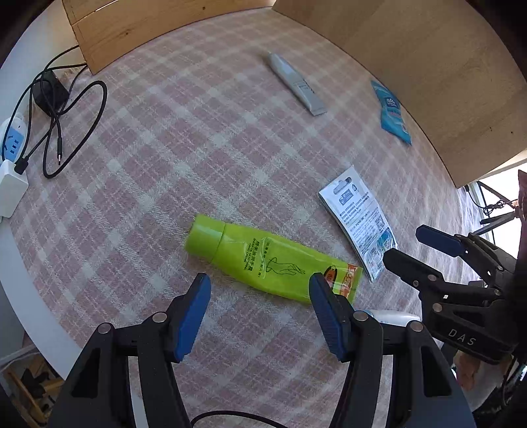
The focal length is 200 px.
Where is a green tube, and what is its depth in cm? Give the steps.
Pixel: (263, 259)
Edges: (262, 291), (281, 237)
Size in the image = sqrt((281 - 262)^2 + (291 - 237)^2) = 57 px
True size ≈ 3.7 cm
Distance = focal length * true size / size in the image = 200 * 3.7 / 57 = 13.0 cm
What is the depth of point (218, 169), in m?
0.143
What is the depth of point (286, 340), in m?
0.135
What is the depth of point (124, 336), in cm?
6.1
